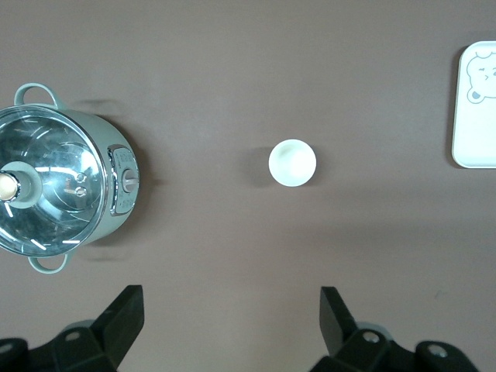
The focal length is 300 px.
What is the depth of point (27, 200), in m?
0.441
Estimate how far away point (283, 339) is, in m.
0.620
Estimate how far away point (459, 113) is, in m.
0.541
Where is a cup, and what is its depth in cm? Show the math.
Pixel: (292, 163)
Endpoints: (268, 163), (316, 163)
Apparent size = 316 - 268 = 48 px
Real size ≈ 8.0 cm
Distance = focal length × real size / apparent size = 300 × 8.0 / 48 = 50.0 cm
